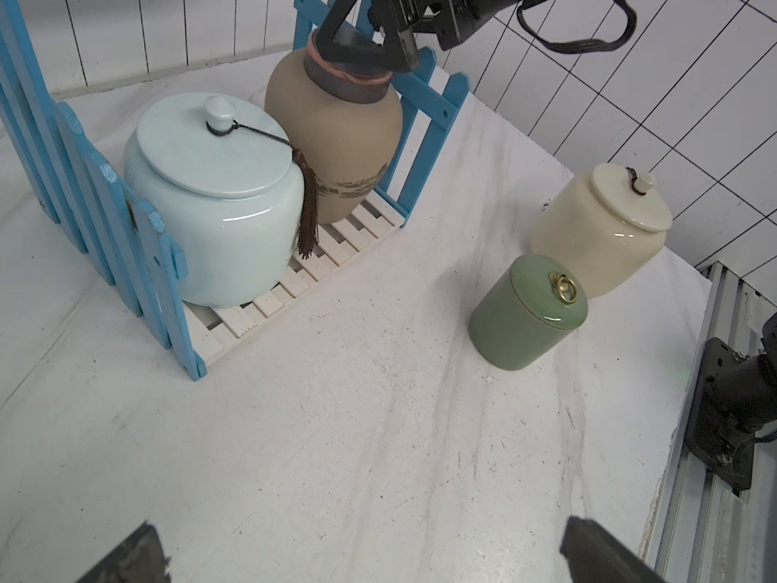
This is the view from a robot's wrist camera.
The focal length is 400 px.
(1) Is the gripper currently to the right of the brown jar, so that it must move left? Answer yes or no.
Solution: Yes.
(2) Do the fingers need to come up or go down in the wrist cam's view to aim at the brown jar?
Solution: up
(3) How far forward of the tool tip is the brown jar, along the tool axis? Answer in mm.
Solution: 286
